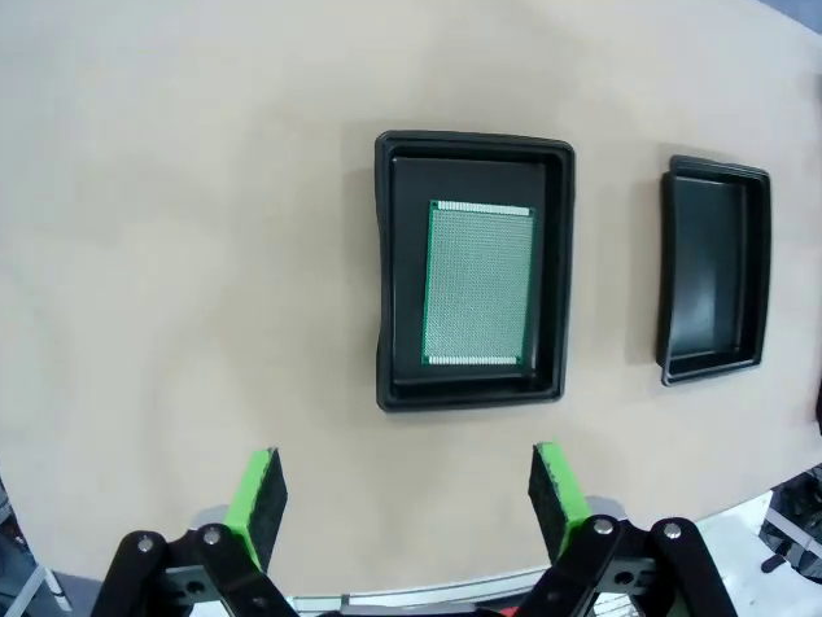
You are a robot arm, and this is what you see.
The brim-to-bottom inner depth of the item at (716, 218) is 2.8 cm.
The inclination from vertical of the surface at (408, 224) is 89°.
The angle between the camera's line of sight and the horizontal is 77°.
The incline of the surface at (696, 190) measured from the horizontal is 2°.
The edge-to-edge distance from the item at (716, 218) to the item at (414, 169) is 8.8 cm.
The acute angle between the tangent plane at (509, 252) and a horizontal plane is 2°.
